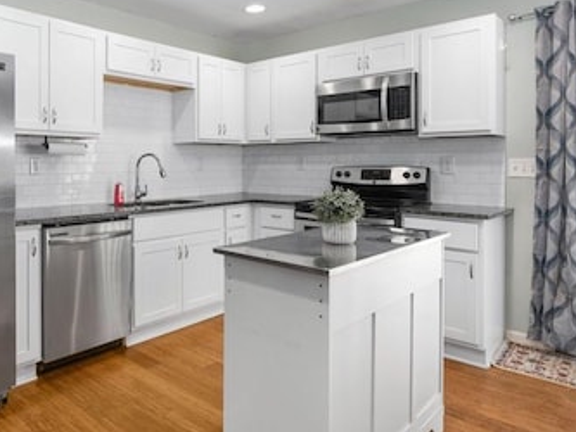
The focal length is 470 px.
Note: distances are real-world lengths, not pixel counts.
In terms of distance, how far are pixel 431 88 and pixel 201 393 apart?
8.51 feet

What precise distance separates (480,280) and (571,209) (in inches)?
29.4

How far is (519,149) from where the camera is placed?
3684 mm

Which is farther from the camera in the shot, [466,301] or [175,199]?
[175,199]

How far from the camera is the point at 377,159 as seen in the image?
4.25 m

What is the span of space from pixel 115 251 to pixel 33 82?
1.22 meters

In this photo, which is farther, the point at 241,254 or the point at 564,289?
the point at 564,289

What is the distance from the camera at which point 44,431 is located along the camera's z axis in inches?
85.8

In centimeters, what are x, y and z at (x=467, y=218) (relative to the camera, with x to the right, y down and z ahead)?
(108, -1, 330)

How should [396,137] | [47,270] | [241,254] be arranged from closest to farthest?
[241,254] < [47,270] < [396,137]

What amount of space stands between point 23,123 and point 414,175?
2837 millimetres

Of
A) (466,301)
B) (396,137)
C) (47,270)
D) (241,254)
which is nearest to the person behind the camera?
(241,254)

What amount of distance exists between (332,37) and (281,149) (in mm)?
1170

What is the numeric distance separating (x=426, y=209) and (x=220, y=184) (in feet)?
6.84

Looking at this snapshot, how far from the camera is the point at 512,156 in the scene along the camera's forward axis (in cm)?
371

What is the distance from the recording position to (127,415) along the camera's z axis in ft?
7.89

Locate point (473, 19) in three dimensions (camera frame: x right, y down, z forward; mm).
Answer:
(1208, -1343, 3416)

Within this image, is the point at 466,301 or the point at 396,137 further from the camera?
the point at 396,137

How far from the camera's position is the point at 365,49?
12.6 ft

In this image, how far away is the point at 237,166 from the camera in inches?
198

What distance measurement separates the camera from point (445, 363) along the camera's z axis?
3.50 m

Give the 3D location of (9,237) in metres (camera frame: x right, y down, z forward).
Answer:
(-1.42, 0.12, 2.20)

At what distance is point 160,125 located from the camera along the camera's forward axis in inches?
160
